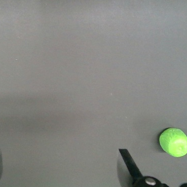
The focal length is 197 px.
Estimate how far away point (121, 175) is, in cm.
13.6
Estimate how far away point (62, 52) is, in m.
0.553
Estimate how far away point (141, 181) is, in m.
0.105
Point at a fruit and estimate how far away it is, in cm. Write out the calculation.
Pixel: (174, 142)
Opposite edges: (165, 152), (184, 132)
Apparent span = √((184 - 165)² + (152 - 132)²) = 28 px
Actual span ≈ 7.5 cm
Distance = focal length · actual span / apparent span = 197 · 7.5 / 28 = 52.8 cm
